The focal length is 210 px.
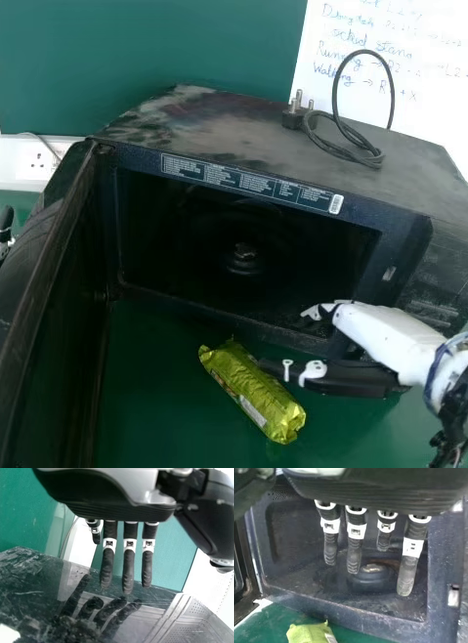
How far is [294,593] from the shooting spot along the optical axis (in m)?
0.339

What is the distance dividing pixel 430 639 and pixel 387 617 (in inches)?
2.29

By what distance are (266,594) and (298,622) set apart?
103 mm

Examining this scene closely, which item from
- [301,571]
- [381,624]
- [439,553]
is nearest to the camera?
[439,553]

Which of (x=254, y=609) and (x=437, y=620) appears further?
(x=254, y=609)

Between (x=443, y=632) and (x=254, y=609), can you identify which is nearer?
(x=443, y=632)

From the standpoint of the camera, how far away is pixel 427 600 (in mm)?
210

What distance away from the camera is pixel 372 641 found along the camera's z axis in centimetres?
27.2

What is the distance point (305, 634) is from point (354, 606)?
0.079 metres

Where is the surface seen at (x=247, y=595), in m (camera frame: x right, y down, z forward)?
(-0.184, 0.071, 0.345)

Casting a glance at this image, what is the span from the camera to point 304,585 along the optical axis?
340mm

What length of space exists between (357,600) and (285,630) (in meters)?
0.123

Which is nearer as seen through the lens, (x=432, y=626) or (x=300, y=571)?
(x=432, y=626)

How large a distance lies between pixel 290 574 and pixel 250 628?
0.377ft

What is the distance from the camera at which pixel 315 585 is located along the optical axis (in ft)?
1.091

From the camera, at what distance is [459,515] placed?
0.538 ft

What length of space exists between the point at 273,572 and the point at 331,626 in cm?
14.1

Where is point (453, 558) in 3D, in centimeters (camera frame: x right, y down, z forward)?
(9.4, 0.3, 17.9)

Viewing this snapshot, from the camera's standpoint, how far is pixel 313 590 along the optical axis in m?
0.328

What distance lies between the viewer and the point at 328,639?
229 millimetres

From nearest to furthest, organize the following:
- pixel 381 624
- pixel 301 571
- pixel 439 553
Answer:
pixel 439 553
pixel 381 624
pixel 301 571

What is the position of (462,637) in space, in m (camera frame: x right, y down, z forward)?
(0.098, 0.074, 0.162)

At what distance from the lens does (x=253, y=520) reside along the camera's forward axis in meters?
0.335
